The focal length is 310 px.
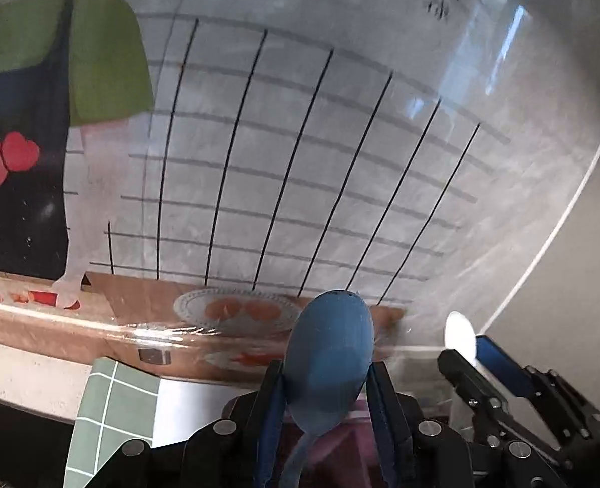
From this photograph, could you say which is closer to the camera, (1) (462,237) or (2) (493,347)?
(2) (493,347)

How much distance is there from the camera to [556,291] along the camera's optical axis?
0.842 feet

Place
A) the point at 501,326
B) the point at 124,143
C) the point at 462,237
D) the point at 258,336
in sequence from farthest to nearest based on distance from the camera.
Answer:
the point at 501,326 > the point at 258,336 > the point at 462,237 > the point at 124,143

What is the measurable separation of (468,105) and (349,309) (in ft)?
0.60

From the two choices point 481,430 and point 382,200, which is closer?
point 481,430

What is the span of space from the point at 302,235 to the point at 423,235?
10.5 cm

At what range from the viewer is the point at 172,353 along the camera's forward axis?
0.866 feet

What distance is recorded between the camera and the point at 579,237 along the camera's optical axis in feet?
0.78

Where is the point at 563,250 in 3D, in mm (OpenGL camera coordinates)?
(297, 5, -256)

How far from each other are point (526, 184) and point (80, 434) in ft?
1.52

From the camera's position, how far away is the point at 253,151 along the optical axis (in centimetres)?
19.0

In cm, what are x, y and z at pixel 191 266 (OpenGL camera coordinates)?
(-8.5, -1.6, -23.0)

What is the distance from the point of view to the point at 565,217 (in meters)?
0.26

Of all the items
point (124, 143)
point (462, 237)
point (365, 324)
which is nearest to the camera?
point (365, 324)

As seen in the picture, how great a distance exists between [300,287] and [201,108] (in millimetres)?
162

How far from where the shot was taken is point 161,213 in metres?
0.20

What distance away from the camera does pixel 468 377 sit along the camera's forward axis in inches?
5.53

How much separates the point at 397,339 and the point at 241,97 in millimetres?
289

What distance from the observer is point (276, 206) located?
0.21 metres

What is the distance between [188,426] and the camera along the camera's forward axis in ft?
0.78

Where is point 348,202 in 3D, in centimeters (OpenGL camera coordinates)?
(3.5, 3.1, -22.2)

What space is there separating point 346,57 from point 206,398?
0.31 m

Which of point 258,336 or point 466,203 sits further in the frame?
point 258,336
